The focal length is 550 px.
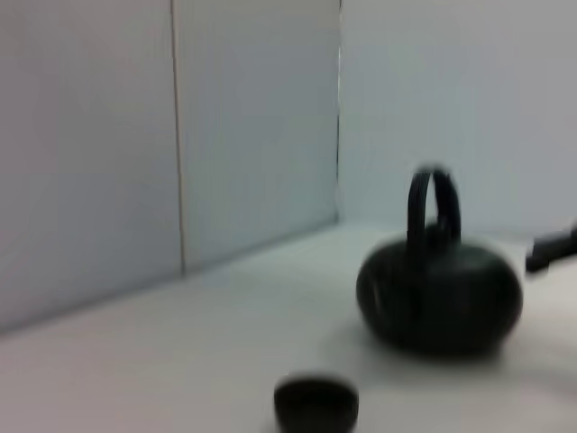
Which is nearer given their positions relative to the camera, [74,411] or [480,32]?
[74,411]

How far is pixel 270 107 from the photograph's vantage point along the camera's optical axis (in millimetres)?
785

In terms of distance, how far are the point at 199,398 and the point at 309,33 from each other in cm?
62.9

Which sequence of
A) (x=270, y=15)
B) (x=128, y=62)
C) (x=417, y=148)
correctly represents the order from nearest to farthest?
1. (x=128, y=62)
2. (x=270, y=15)
3. (x=417, y=148)

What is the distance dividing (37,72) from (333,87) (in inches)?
21.01

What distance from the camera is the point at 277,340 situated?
479 millimetres

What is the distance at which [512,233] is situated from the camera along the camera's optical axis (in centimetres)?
84.4

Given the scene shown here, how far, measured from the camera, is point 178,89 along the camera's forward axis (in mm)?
635

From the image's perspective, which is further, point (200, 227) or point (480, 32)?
point (480, 32)

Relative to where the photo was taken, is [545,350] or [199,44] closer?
[545,350]

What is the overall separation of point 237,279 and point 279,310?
12.2cm

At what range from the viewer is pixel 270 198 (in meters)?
0.81

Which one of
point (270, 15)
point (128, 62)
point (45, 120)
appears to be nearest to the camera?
point (45, 120)

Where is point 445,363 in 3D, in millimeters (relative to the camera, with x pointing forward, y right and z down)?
(432, 127, 113)

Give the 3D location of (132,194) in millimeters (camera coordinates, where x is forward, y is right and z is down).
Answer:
(597, -163, -26)

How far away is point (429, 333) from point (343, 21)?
65.9 cm

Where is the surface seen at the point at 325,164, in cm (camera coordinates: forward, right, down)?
(93.1, 7.2, -9.2)

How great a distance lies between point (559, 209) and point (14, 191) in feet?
2.33

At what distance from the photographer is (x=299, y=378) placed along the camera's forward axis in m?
0.35

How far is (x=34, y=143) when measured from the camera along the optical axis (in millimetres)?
501

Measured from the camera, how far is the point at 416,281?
16.32 inches

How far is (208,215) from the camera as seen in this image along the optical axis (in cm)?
70.1

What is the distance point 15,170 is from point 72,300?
0.467ft
